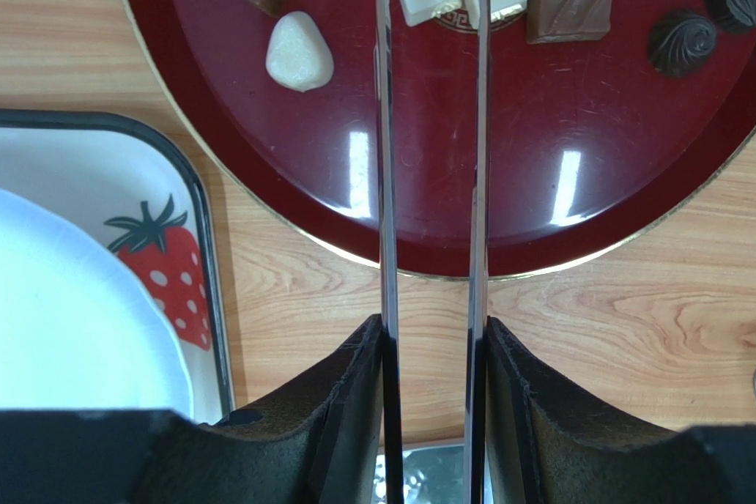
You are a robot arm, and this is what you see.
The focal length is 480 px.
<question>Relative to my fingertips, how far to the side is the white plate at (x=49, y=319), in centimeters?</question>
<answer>For the white plate at (x=49, y=319): 21.3 centimeters left.</answer>
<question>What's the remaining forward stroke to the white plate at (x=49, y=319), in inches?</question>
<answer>2.4 inches from the fingertips.</answer>
